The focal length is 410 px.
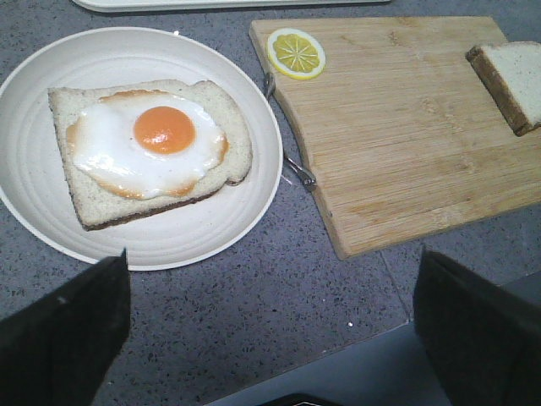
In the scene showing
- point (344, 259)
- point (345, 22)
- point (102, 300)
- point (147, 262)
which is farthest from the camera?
point (345, 22)

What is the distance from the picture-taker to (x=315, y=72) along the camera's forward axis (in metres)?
0.384

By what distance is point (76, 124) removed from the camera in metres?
0.280

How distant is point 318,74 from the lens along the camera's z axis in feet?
1.268

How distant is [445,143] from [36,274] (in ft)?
1.190

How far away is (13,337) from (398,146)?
36.4 cm

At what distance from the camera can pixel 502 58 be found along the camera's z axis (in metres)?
0.464

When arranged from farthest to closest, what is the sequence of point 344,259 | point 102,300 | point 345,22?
point 345,22, point 344,259, point 102,300

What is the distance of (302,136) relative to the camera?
0.350 metres

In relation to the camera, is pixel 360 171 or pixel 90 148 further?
pixel 360 171

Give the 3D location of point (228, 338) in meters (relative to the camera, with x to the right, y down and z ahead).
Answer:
(-0.028, 0.101, 0.272)

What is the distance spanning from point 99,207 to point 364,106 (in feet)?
0.833

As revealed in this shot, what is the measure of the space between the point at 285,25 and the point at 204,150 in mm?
172

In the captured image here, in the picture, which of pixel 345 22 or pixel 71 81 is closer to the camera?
pixel 71 81

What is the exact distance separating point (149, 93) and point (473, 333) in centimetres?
28.2

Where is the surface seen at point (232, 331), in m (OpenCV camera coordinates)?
(-0.026, 0.097, 0.275)

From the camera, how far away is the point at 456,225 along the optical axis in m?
0.358

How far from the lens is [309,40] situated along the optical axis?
0.399 metres

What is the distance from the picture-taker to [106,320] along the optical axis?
88mm

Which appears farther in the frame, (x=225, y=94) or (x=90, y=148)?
(x=225, y=94)

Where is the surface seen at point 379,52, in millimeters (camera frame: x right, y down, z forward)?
(114, -138, 438)

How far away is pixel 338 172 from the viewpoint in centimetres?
34.3

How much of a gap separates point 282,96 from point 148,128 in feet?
0.415
